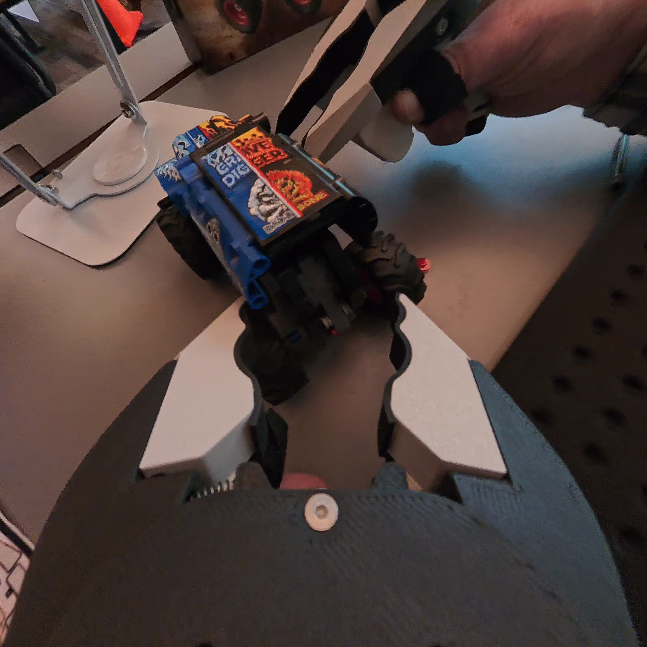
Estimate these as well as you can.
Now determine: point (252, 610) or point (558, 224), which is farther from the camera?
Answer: I think point (558, 224).
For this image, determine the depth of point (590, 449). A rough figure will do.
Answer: Maybe 13 cm.
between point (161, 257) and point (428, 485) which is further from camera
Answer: It would be point (161, 257).
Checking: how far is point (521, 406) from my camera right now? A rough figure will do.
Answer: The camera is 14 cm from point (521, 406).
